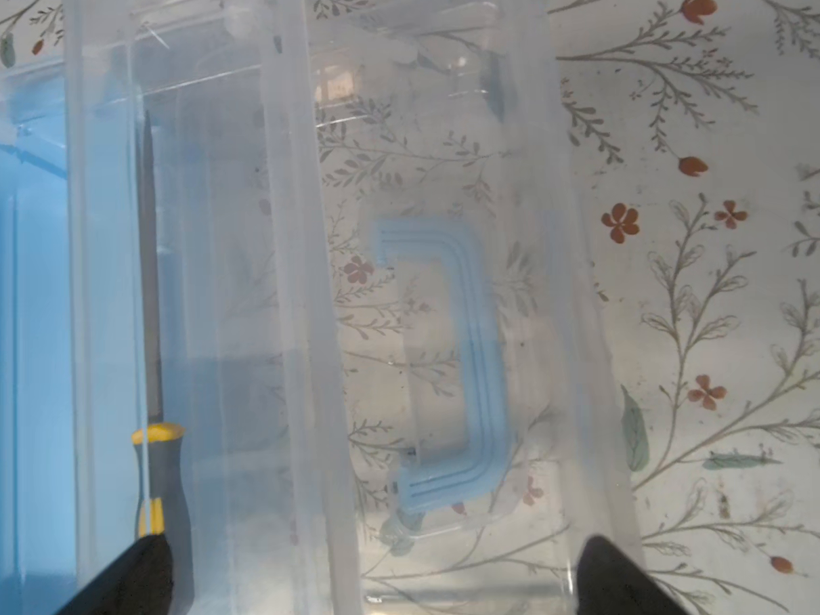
From the jaws, how far left or right is the light-blue tool kit case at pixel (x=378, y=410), in centimetres? Around 0.4 centimeters right.
How far does the hand need to go straight ahead to be even with the light-blue tool kit case, in centimetres? 11.9 centimeters along the approach axis.
